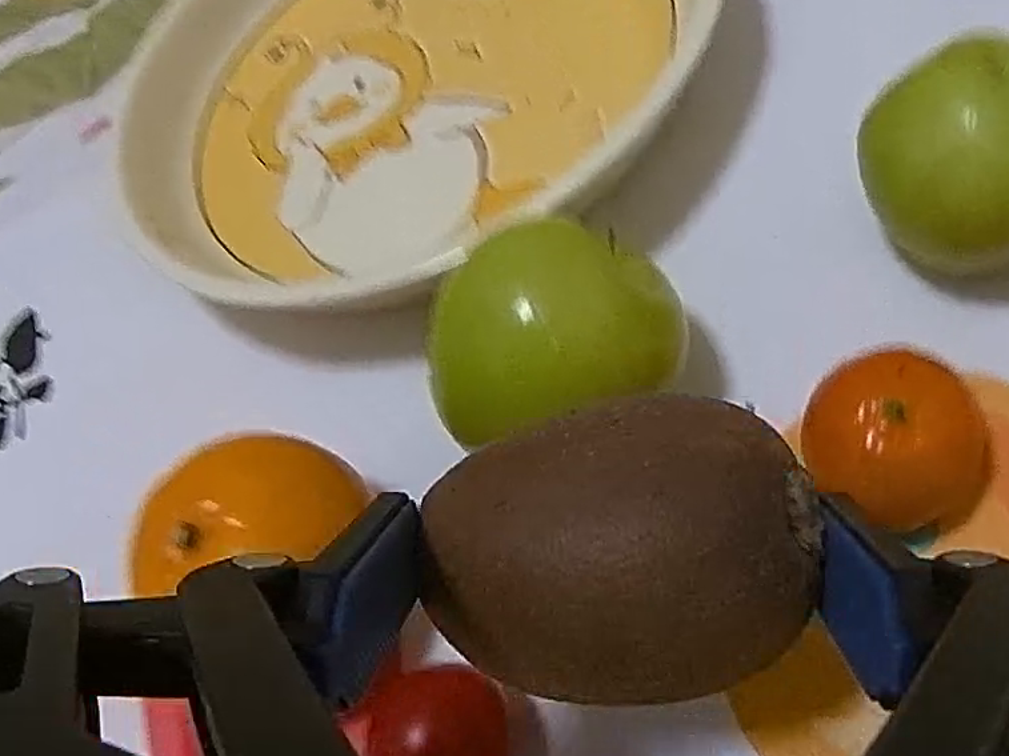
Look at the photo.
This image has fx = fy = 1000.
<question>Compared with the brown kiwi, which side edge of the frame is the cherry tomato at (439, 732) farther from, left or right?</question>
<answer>right</answer>
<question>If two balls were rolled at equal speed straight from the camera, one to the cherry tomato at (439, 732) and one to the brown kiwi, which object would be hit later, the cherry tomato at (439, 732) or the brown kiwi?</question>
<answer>the cherry tomato</answer>
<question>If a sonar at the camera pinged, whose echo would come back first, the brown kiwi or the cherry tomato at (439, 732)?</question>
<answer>the brown kiwi</answer>
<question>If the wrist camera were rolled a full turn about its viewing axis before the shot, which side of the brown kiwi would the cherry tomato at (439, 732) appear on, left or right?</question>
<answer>left</answer>
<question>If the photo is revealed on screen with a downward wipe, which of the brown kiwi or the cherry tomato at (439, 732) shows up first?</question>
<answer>the brown kiwi</answer>
